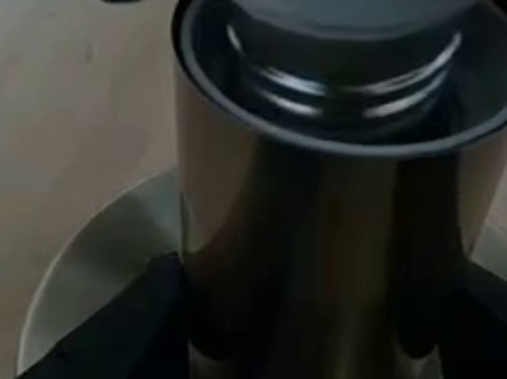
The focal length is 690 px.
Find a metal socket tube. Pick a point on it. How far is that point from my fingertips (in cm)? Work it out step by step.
Where the fingertips would meet: at (316, 290), depth ≈ 11.0 cm
Metal socket tube: at (329, 220), depth ≈ 7.2 cm
Ahead = object depth - fingertip depth = 7.2 - 11.0 = -3.8 cm
Right of the fingertips ≈ -0.2 cm
Down from the fingertips ≈ -1.4 cm
Total distance = √(ahead² + right² + down²) = √((-3.8)² + (-0.2)² + (-1.4)²) = 4.1 cm
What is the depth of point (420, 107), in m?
0.071
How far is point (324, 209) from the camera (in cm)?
7.1
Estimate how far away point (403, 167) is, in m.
0.067
